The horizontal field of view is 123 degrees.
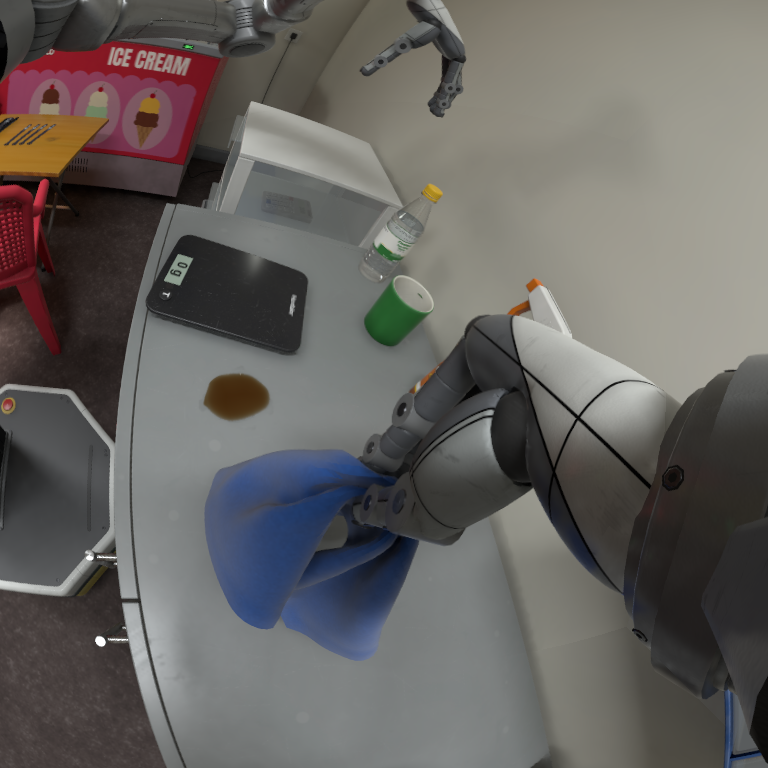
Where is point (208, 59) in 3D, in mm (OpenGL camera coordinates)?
(-738, 1365, -937)

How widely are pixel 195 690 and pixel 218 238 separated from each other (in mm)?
612

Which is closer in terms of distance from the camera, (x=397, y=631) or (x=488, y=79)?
(x=397, y=631)

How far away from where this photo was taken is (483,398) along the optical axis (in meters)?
0.090

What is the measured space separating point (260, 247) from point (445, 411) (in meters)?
0.530

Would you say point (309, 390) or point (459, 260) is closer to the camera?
point (309, 390)

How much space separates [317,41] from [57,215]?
67.99 inches

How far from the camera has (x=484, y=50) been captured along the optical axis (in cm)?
56.6

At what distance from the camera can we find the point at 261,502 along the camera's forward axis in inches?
7.67

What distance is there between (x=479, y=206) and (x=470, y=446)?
24.94 inches

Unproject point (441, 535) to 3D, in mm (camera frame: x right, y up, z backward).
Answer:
(19, -49, -108)

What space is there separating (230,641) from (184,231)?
56.9cm

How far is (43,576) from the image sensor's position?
45.3 centimetres

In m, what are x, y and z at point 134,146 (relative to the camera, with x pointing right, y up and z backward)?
(-1.188, 1.131, -1.150)

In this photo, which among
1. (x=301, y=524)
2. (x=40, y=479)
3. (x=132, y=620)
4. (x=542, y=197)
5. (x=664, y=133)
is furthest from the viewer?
(x=40, y=479)

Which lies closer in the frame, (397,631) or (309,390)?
(397,631)

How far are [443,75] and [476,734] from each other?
0.926 metres

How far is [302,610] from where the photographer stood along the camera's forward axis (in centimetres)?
26.0

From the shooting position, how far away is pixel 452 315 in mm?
642

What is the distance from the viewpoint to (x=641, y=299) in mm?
359

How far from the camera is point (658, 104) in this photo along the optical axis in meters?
0.292

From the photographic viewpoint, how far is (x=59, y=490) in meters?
0.574

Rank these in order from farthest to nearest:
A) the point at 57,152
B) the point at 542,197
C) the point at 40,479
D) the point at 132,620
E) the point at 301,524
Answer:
the point at 57,152 → the point at 40,479 → the point at 542,197 → the point at 132,620 → the point at 301,524
